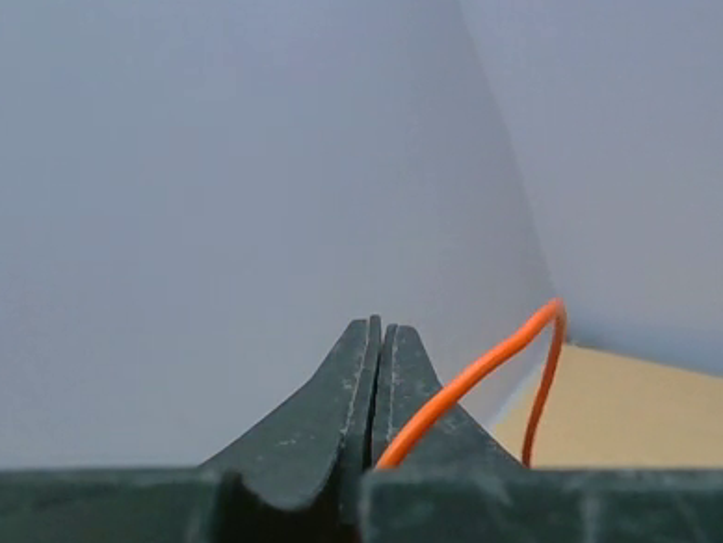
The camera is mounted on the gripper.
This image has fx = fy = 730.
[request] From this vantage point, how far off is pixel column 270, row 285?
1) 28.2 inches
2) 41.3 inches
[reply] 1
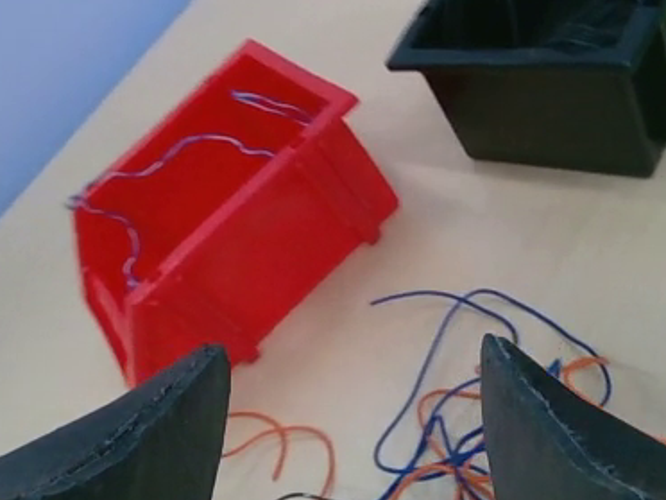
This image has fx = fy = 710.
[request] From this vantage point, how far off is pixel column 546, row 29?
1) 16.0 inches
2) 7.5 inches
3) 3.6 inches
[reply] 1
